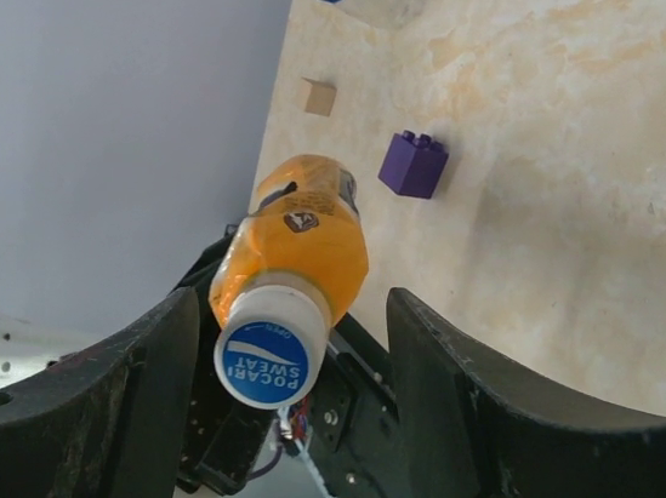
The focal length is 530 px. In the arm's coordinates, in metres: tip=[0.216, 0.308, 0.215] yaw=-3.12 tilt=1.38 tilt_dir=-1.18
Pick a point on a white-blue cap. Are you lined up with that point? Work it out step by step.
White-blue cap: pixel (273, 341)
Going straight down, the gripper lands at: (293, 296)
Gap right in the picture ≈ 0.001 m
Gap up in the picture ≈ -0.013 m
Picture right, in the arm's axes = (cos(yaw), sin(yaw)) = (cos(-3.12), sin(-3.12)) = (-1.000, -0.022)
Picture up, in the arm's axes = (-sin(yaw), cos(yaw)) = (0.022, -1.000)
Move = gap right × picture right + gap up × picture up = 0.001 × (-1.000, -0.022) + (-0.013) × (0.022, -1.000) = (-0.001, 0.013) m
Target = tip + move = (0.216, 0.308) + (-0.001, 0.013) = (0.215, 0.321) m
Distance to move = √((-0.001)² + 0.013²) = 0.013 m
Lined up (within 0.02 m)? 0.013 < 0.02, so yes
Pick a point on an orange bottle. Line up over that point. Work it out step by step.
Orange bottle: pixel (286, 281)
Going straight down, the gripper lands at: (293, 296)
Gap right in the picture ≈ -0.014 m
Gap up in the picture ≈ 0.006 m
Picture right, in the arm's axes = (cos(yaw), sin(yaw)) = (cos(-3.12), sin(-3.12)) = (-1.000, -0.022)
Picture up, in the arm's axes = (-sin(yaw), cos(yaw)) = (0.022, -1.000)
Move = gap right × picture right + gap up × picture up = -0.014 × (-1.000, -0.022) + 0.006 × (0.022, -1.000) = (0.014, -0.006) m
Target = tip + move = (0.216, 0.308) + (0.014, -0.006) = (0.230, 0.302) m
Distance to move = √(0.014² + (-0.006)²) = 0.015 m
Already lined up (within 0.02 m)? 0.015 < 0.02, so yes
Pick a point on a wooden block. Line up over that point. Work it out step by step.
Wooden block: pixel (316, 92)
Going straight down, the gripper lands at: (293, 296)
Gap right in the picture ≈ -0.285 m, ignoring height (the point only appears right of the landing spot because of the viewpoint)
Gap up in the picture ≈ 0.261 m
Picture right, in the arm's axes = (cos(yaw), sin(yaw)) = (cos(-3.12), sin(-3.12)) = (-1.000, -0.022)
Picture up, in the arm's axes = (-sin(yaw), cos(yaw)) = (0.022, -1.000)
Move = gap right × picture right + gap up × picture up = -0.285 × (-1.000, -0.022) + 0.261 × (0.022, -1.000) = (0.291, -0.255) m
Target = tip + move = (0.216, 0.308) + (0.291, -0.255) = (0.507, 0.053) m
Distance to move = √(0.291² + (-0.255)²) = 0.387 m
Already lined up (within 0.02 m)? 0.387 ≥ 0.02, so no
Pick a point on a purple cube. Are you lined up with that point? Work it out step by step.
Purple cube: pixel (415, 156)
Going straight down, the gripper lands at: (293, 296)
Gap right in the picture ≈ -0.137 m, ignoring height (the point only appears right of the landing spot because of the viewpoint)
Gap up in the picture ≈ 0.131 m
Picture right, in the arm's axes = (cos(yaw), sin(yaw)) = (cos(-3.12), sin(-3.12)) = (-1.000, -0.022)
Picture up, in the arm's axes = (-sin(yaw), cos(yaw)) = (0.022, -1.000)
Move = gap right × picture right + gap up × picture up = -0.137 × (-1.000, -0.022) + 0.131 × (0.022, -1.000) = (0.140, -0.128) m
Target = tip + move = (0.216, 0.308) + (0.140, -0.128) = (0.356, 0.180) m
Distance to move = √(0.140² + (-0.128)²) = 0.190 m
Lined up (within 0.02 m)? 0.190 ≥ 0.02, so no
